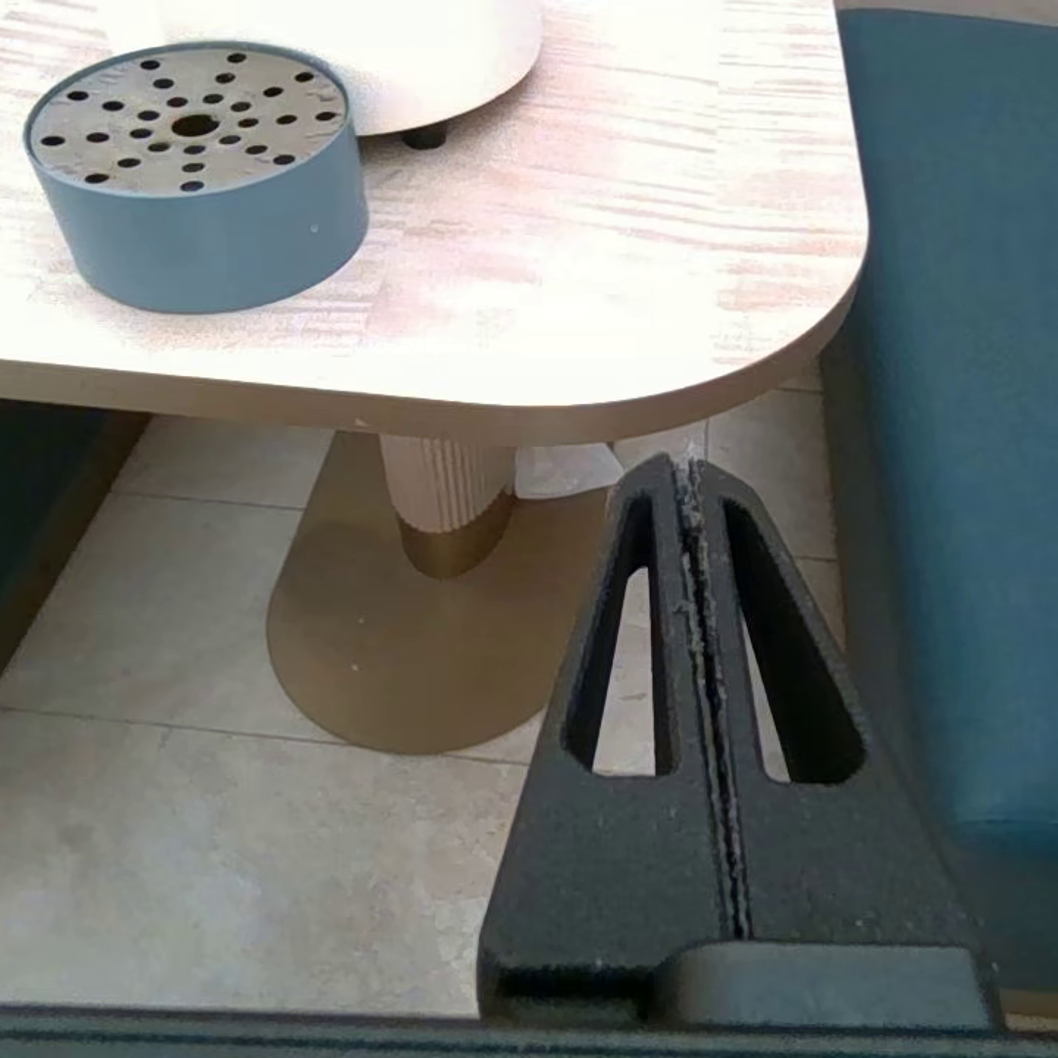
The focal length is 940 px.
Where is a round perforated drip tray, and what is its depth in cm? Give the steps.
Location: (194, 152)
Endpoints: (53, 207), (355, 146)
Apparent size = sqrt((355 - 53)**2 + (207 - 146)**2) = 308 px
Actual size ~ 11.1 cm
Depth = focal length * actual size / apparent size = 940 * 11.1 / 308 = 33.9 cm
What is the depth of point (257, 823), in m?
0.968
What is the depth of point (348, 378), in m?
0.339
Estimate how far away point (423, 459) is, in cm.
103.7
